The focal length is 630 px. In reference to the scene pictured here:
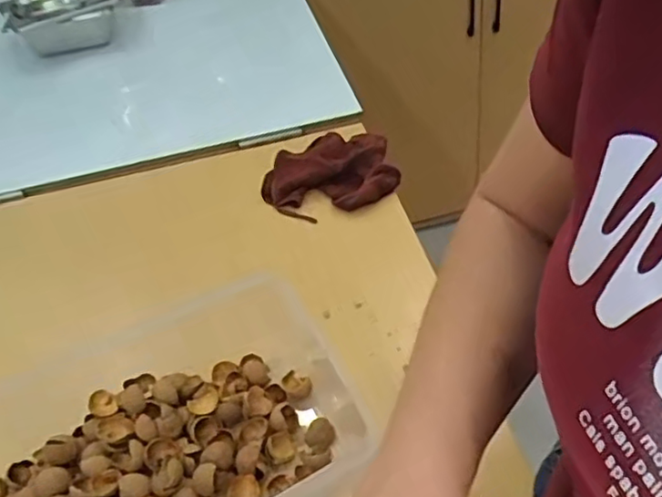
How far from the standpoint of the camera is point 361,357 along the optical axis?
565 millimetres

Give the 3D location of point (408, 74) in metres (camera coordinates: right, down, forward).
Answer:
(0.179, -0.401, 1.455)

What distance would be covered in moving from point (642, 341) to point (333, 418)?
1.194 ft

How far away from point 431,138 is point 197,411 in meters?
1.153

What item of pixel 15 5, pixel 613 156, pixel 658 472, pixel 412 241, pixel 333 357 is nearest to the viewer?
pixel 658 472

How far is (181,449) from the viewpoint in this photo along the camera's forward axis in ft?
1.649

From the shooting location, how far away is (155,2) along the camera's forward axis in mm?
1173

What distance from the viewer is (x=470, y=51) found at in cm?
146.2

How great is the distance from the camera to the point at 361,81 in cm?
143.2

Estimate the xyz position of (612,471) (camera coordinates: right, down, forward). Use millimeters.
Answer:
(86, 68, 190)

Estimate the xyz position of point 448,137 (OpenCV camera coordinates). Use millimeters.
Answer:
(292, -276, 1562)

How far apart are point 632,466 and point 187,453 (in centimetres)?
38.1

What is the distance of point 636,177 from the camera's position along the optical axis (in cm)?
19.0

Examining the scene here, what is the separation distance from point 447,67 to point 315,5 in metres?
0.345

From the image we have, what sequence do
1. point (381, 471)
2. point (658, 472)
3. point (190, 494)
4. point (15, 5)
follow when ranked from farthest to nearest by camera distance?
point (15, 5) → point (190, 494) → point (381, 471) → point (658, 472)

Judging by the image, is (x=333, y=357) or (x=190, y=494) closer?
(x=190, y=494)

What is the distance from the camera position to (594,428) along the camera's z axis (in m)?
0.198

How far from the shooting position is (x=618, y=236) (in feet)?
0.631

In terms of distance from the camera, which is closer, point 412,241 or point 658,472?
point 658,472

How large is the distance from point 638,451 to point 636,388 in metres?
0.018

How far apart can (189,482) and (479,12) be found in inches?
49.24

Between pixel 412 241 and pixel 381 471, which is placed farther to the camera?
pixel 412 241

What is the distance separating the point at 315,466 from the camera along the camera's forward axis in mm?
484
